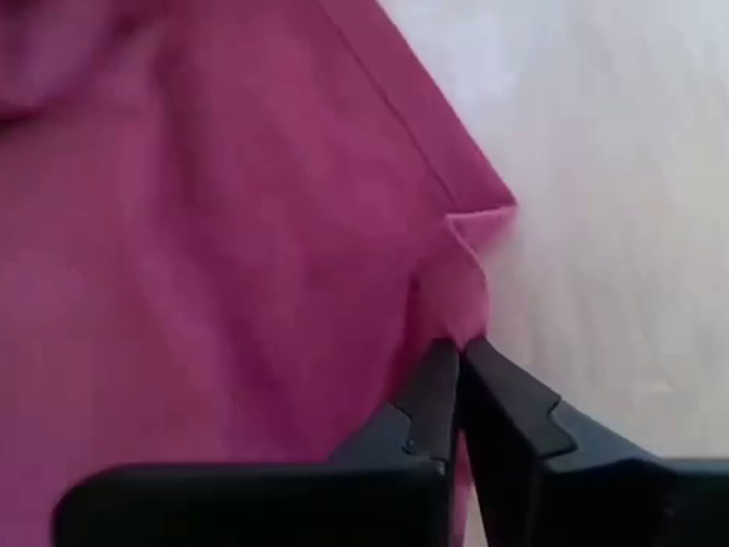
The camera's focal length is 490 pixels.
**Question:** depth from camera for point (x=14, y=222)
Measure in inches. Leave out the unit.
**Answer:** 5.4

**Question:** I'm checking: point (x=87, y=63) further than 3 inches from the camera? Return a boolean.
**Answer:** True

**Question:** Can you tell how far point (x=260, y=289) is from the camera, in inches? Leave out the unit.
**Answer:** 5.1

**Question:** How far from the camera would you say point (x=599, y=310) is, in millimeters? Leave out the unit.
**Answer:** 120

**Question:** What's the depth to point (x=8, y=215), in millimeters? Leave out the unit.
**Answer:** 136

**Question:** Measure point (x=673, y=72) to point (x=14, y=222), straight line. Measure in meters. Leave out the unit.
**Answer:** 0.177

